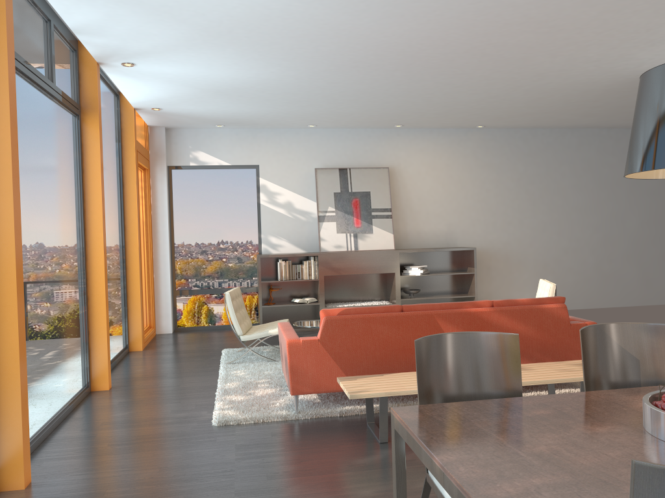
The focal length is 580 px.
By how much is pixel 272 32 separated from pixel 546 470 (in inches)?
163

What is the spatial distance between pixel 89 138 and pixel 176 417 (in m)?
2.76

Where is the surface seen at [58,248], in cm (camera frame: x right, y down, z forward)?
(-227, 4, 477)

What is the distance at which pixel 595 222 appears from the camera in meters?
10.1

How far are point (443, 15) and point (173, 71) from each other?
2824mm

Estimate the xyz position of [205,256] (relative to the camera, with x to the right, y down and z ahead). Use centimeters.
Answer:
(-200, 20, 906)

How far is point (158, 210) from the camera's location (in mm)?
8742

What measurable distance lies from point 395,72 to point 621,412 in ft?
15.4

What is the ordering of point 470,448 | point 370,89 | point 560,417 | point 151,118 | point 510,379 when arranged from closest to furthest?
point 470,448 < point 560,417 < point 510,379 < point 370,89 < point 151,118

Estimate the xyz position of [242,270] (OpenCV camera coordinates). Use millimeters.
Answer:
(-1431, 416, 9161)

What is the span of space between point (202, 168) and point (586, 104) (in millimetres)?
5714

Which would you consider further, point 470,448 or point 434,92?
point 434,92

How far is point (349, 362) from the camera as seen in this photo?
4490 millimetres

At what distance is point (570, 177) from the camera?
9973 mm

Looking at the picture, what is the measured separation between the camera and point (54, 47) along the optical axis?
4.84 metres

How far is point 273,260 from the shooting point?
9011 mm

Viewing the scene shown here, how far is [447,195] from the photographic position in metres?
9.62

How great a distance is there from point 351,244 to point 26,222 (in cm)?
552

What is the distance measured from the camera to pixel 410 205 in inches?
375

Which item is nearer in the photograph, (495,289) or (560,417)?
(560,417)

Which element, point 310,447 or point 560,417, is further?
point 310,447

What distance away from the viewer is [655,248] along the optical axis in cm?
1025

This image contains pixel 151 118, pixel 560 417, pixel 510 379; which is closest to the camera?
pixel 560 417
